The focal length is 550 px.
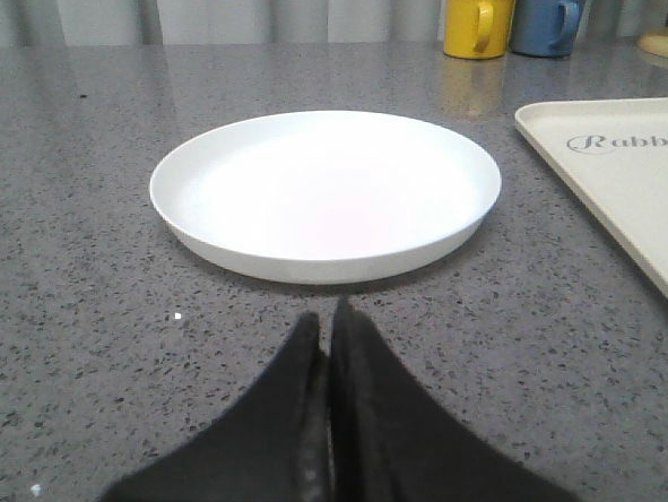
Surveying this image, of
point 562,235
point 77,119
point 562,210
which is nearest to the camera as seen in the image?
point 562,235

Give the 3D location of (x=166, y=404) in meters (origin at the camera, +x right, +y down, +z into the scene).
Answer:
(-0.054, 0.049, 0.182)

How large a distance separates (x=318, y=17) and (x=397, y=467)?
66.0 centimetres

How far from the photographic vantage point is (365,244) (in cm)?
26.1

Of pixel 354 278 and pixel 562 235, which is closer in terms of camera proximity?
pixel 354 278

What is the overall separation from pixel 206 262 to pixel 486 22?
0.420 m

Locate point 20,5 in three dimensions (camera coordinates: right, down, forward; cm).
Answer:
(-36.3, -28.5, 63.6)

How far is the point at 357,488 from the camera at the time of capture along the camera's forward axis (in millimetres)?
77

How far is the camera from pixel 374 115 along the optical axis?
0.360 m

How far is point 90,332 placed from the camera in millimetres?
212

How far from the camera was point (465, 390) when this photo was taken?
18.4cm

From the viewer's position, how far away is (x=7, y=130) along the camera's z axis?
0.405 meters

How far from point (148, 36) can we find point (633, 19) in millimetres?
581

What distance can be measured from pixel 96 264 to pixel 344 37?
49.3cm

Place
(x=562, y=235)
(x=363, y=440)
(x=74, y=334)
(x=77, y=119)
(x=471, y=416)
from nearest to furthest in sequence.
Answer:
(x=363, y=440) → (x=471, y=416) → (x=74, y=334) → (x=562, y=235) → (x=77, y=119)

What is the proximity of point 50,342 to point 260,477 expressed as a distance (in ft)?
0.577

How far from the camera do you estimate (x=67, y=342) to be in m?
0.208

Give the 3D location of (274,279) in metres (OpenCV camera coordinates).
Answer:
(-0.025, 0.012, 0.232)

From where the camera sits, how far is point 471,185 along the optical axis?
297 mm

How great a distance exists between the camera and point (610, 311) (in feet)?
0.711

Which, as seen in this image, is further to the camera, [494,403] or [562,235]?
[562,235]

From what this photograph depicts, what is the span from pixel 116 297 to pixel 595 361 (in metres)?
0.184

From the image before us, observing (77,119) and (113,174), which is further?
(77,119)
